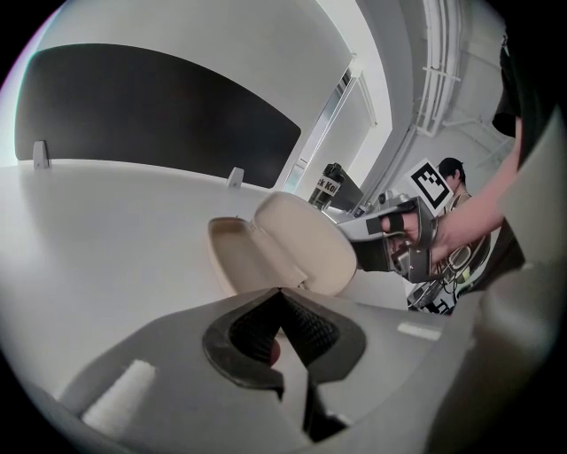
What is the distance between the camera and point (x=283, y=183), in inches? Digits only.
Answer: 31.4
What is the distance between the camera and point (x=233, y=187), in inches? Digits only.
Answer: 15.1
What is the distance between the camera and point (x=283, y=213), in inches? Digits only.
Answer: 7.7
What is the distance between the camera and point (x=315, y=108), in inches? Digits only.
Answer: 22.9
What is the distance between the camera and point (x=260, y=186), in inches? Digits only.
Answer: 18.0
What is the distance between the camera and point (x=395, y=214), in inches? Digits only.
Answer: 5.3
